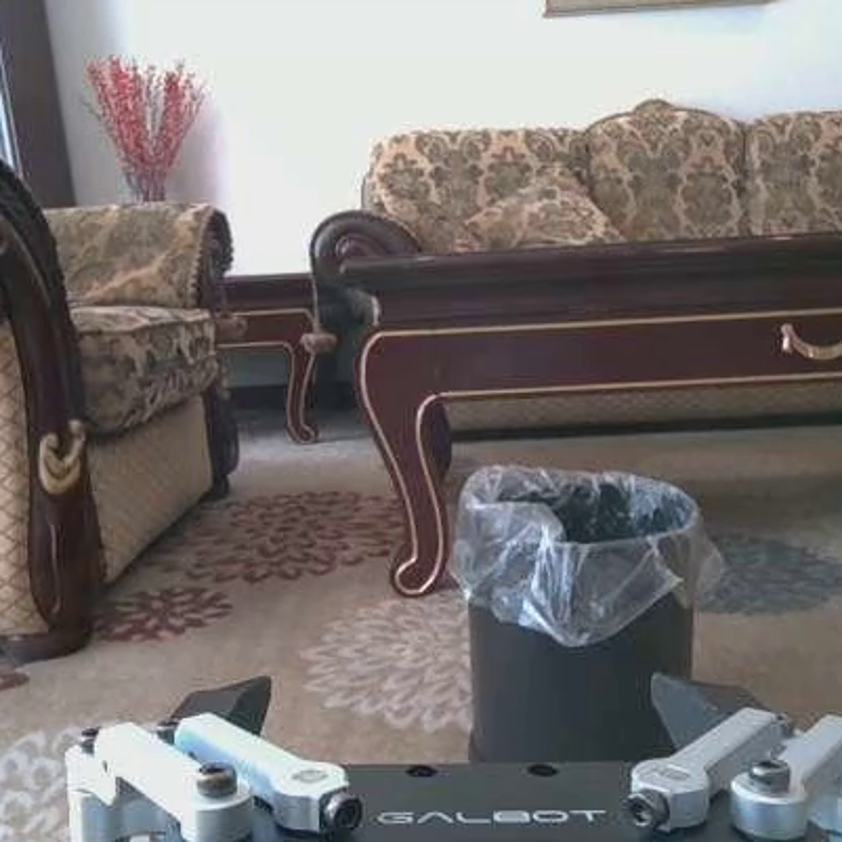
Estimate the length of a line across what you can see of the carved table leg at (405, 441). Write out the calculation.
Actual size ≈ 39.6 cm
Edges: (387, 338), (432, 591)
Size in pixels = √((432 − 387)² + (591 − 338)²) = 257 px
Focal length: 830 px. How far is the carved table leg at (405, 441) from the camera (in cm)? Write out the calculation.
Distance from the camera = focal length × actual size ÷ size in pixels = 830 × 39.6 ÷ 257 = 127.9 cm
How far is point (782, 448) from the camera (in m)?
2.158
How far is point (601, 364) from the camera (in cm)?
120.3
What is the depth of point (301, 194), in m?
3.127
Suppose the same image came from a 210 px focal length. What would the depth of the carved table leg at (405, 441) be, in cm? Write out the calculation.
Distance from the camera = focal length × actual size ÷ size in pixels = 210 × 39.6 ÷ 257 = 32.4 cm
